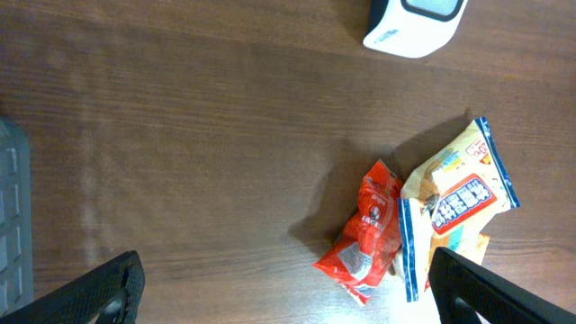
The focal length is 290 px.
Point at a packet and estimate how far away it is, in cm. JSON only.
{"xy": [355, 264], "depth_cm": 32.8}
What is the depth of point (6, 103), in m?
0.28
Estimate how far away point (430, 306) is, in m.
0.43
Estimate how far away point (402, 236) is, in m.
0.34
